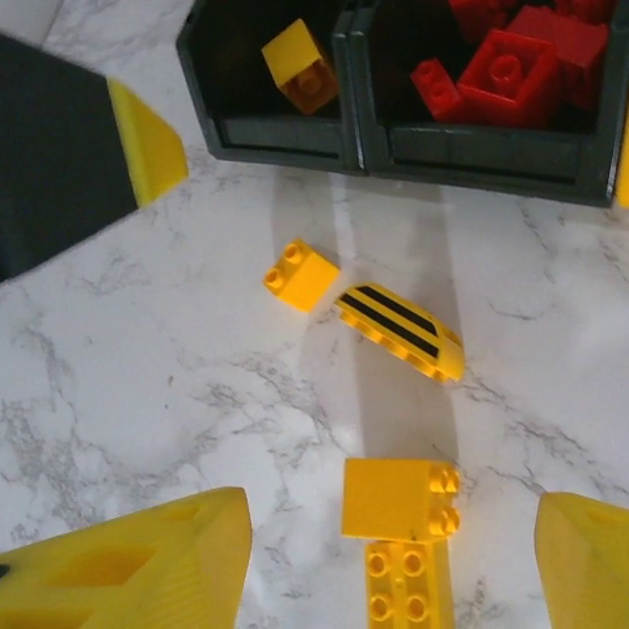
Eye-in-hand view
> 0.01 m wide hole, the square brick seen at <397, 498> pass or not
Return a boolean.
false
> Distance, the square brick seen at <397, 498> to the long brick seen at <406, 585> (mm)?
35 mm
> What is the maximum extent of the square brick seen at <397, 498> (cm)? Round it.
5 cm
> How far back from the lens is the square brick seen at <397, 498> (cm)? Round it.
21 cm
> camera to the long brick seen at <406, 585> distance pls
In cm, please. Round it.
21 cm
